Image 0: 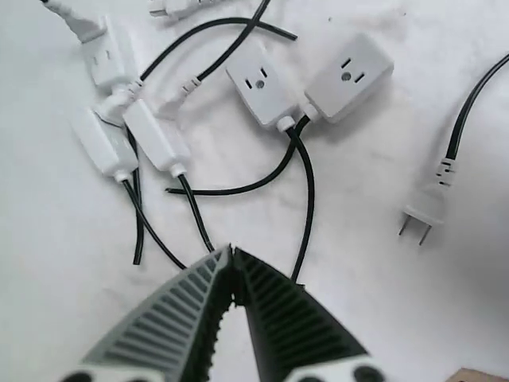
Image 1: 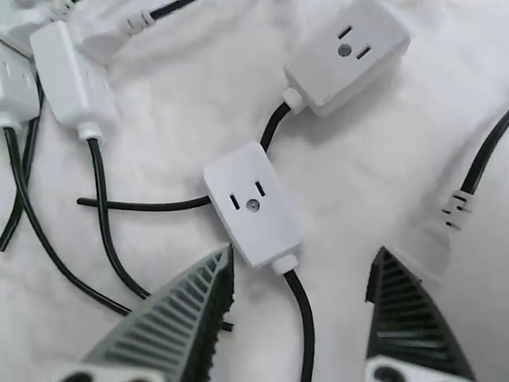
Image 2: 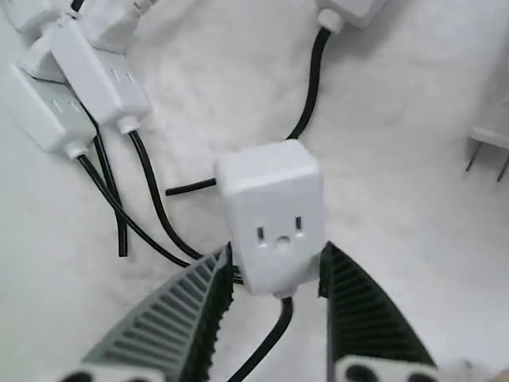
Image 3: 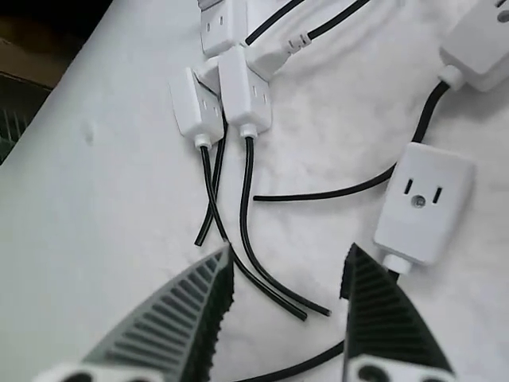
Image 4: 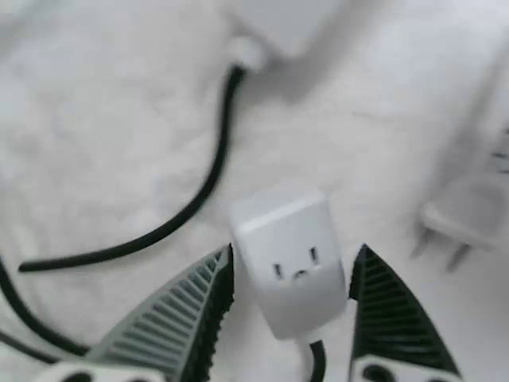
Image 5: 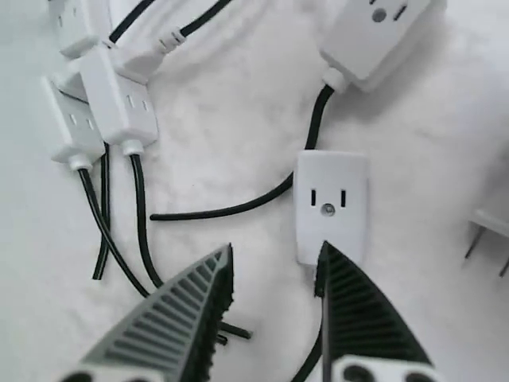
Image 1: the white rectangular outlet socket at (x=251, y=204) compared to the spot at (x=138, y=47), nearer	the white rectangular outlet socket at (x=251, y=204)
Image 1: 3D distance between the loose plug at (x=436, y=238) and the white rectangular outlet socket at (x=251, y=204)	7.6 cm
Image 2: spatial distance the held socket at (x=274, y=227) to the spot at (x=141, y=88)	12.3 cm
